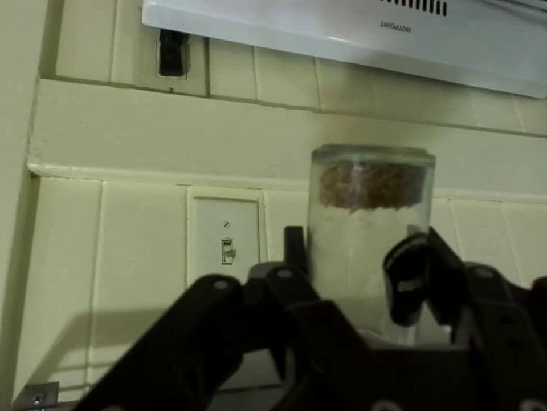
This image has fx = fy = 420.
Operator: Which one is deeper in the image, the black label seen at (405, 279) or the surface at (243, 124)? Answer in JSON.
Robot: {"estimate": "surface at (243, 124)"}
Operator: how far is the surface at (90, 75) from the little brown filling seen at (370, 185) in real life
I need it in mm. A rough figure will do. Answer in JSON.
Robot: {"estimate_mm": 424}
Operator: Is the little brown filling seen at (370, 185) more than 200 mm from where the picture was taken? Answer in JSON.
Robot: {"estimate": false}
Operator: Estimate depth: the surface at (237, 101). I need it in mm. A rough figure will do. Answer in JSON.
Robot: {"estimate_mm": 505}
